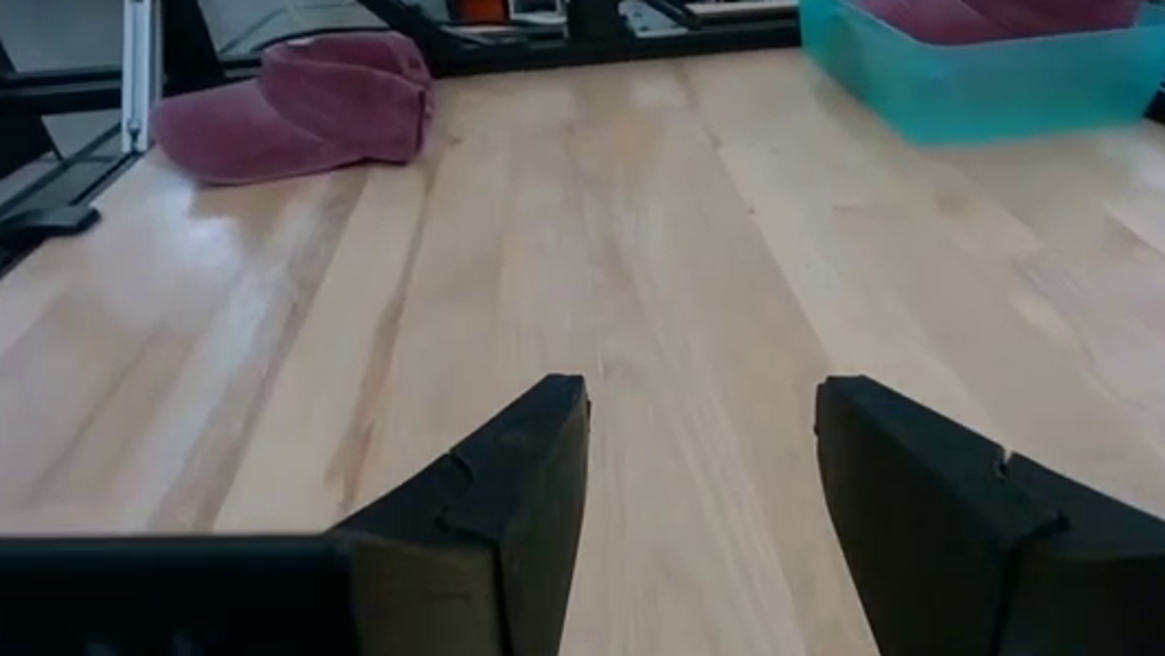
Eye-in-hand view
how long the maroon hat at (334, 108) in real life
[cm] Reply in plain English. The physical length of the maroon hat at (334, 108) comes to roughly 18.6 centimeters.
At what distance from the camera does the maroon hat at (334, 108) appear, in cm? Reply in plain English. In this image, the depth of the maroon hat at (334, 108) is roughly 49.0 centimeters.
